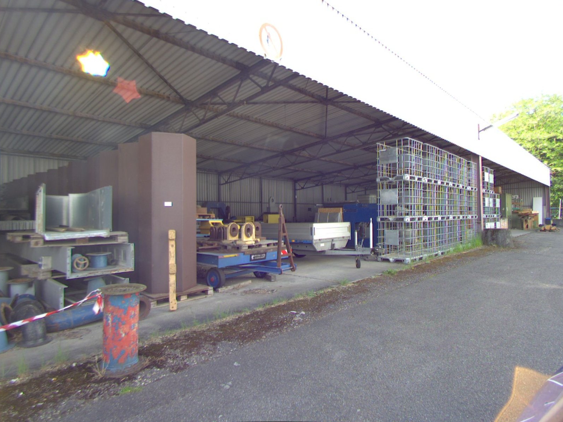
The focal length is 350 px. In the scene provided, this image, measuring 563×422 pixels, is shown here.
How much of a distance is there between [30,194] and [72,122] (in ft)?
9.53

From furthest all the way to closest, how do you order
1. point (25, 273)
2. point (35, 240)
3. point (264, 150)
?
point (264, 150) → point (25, 273) → point (35, 240)

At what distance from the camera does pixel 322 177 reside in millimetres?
29406

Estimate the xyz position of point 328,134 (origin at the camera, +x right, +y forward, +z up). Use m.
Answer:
(2.28, 16.83, 3.55)

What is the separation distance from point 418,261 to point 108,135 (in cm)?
1236

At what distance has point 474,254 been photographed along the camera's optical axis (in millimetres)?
11979

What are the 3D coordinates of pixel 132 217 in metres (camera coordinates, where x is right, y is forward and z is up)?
(-2.71, 6.33, -0.12)

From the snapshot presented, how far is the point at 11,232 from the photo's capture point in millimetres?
6064

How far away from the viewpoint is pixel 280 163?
2225cm

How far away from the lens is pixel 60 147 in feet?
49.4

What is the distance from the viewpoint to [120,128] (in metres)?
13.4

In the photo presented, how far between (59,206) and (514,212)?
111 feet

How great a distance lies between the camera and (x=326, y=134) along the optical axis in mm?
16780

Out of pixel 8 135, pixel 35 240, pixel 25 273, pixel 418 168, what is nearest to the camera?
pixel 35 240

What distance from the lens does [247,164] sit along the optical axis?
20.6 metres

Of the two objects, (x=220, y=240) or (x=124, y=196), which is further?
(x=220, y=240)

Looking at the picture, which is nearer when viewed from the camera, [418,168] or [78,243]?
[78,243]

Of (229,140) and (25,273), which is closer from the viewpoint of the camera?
(25,273)

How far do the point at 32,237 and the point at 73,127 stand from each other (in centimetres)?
993

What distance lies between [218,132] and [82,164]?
725cm

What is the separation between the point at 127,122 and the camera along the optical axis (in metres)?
12.6

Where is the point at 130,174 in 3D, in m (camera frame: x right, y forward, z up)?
(-2.74, 6.30, 0.63)

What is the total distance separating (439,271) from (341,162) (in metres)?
15.7
